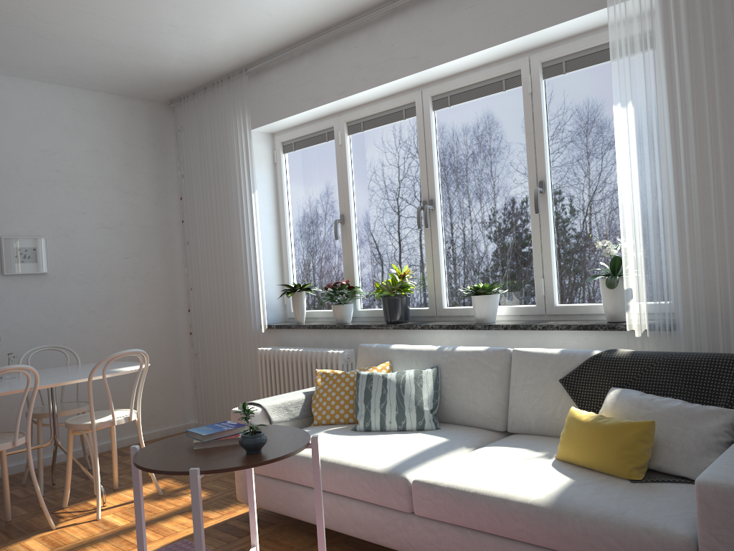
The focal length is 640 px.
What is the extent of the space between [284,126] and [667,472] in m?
3.66

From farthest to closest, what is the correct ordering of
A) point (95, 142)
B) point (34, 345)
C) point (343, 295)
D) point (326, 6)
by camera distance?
point (95, 142), point (34, 345), point (343, 295), point (326, 6)

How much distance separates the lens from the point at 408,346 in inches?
141

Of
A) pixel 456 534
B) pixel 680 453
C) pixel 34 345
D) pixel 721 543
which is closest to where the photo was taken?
pixel 721 543

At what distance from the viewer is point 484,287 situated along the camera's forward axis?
3616 millimetres

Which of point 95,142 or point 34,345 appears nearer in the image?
point 34,345

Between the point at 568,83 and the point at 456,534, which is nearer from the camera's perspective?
the point at 456,534

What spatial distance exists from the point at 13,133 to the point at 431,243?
10.5 feet

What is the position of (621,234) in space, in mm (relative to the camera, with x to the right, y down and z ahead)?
(1195, -242, 2979)

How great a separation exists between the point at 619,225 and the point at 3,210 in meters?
4.19

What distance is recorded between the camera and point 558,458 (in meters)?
2.50

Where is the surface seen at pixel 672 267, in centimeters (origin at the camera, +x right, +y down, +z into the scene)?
(135, -8, 281)

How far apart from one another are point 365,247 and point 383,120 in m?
0.88

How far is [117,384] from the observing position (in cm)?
520

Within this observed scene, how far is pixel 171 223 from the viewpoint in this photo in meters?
5.62

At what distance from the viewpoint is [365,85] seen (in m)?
4.10

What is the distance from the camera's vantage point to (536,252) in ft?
11.8

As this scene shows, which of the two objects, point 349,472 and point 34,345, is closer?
point 349,472

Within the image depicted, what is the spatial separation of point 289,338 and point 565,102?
99.4 inches

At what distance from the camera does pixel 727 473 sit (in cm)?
183

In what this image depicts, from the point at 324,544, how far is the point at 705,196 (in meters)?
2.10

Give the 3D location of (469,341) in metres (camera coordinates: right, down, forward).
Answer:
(0.59, 0.31, 3.66)

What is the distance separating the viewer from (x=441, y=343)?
3.80 m
